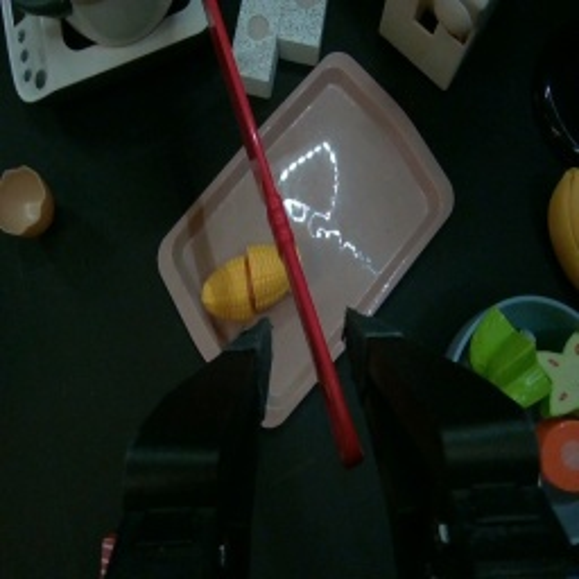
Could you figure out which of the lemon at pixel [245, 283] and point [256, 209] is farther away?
point [256, 209]
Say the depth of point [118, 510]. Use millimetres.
288
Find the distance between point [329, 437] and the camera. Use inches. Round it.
12
